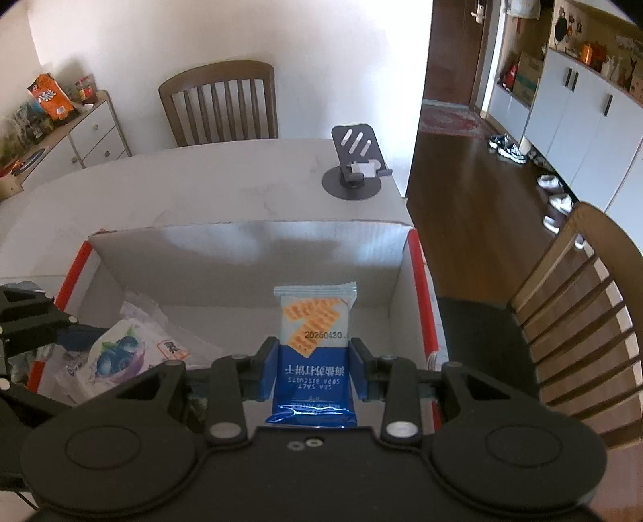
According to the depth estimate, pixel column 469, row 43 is 181 centimetres from the camera.
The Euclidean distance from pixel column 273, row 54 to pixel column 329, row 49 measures 20 centimetres.
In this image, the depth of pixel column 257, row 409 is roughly 23 centimetres.
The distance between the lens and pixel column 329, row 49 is 84 centimetres.
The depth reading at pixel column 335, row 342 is 14 centimetres.
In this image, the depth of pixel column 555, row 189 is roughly 152 centimetres.
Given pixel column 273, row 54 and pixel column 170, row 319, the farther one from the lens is pixel column 273, row 54.
